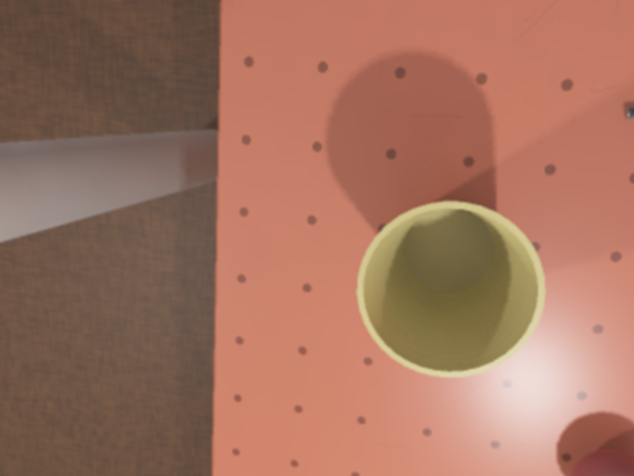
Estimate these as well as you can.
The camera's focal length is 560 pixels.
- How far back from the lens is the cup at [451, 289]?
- Depth: 358 mm.
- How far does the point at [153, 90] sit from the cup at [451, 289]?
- Around 833 mm.
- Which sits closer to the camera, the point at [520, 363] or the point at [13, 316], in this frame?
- Going with the point at [520, 363].
